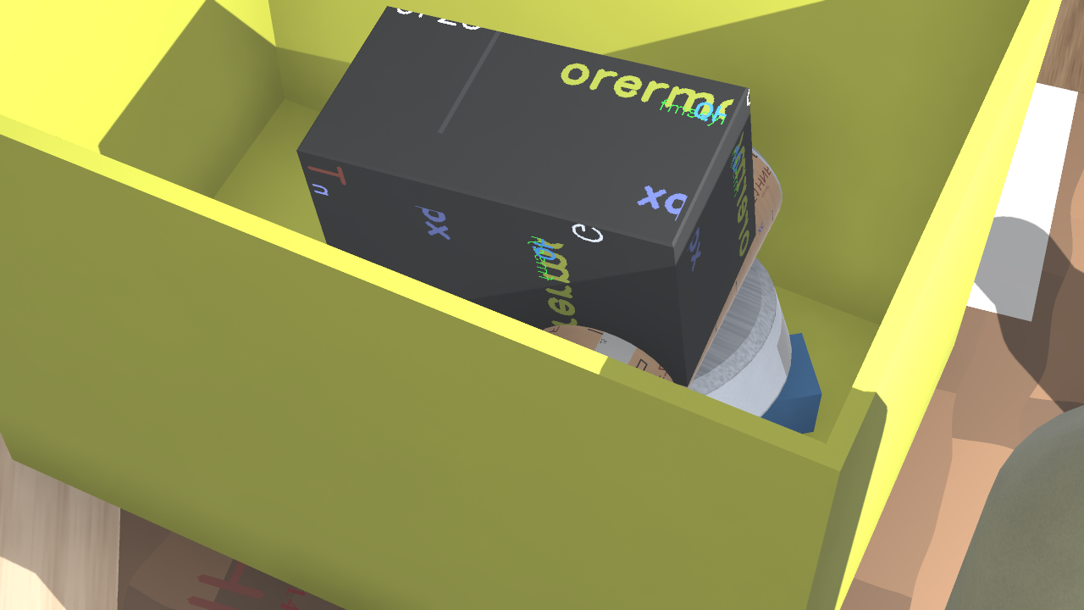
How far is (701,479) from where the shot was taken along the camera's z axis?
51.5cm

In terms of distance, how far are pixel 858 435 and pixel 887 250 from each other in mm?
246

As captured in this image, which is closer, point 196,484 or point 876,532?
point 196,484

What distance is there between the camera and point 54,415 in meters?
0.684

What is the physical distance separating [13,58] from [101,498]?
18.0 centimetres

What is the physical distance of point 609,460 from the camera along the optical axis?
0.530 m

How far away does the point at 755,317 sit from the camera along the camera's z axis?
2.250 feet

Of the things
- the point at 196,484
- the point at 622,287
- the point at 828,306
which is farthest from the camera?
the point at 828,306

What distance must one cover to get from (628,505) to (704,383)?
0.136 metres

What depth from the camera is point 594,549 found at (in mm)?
576

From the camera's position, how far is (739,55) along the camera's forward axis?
68.2 cm

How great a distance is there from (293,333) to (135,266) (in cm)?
5.2

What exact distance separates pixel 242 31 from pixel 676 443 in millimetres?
336

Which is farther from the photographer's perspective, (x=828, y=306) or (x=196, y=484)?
(x=828, y=306)

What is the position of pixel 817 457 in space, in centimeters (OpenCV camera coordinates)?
(6.8, 3.7, 48.4)

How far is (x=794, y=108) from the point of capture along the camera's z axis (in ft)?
2.266

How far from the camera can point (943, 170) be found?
68.1 cm

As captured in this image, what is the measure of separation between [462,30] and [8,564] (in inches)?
10.13

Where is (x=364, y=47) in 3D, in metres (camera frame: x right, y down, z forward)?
(-0.058, -0.083, 0.641)

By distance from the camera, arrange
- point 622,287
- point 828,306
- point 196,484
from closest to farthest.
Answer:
point 622,287 < point 196,484 < point 828,306

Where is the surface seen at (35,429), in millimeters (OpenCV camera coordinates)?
(-180, 44, 702)

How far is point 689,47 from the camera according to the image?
0.690 meters
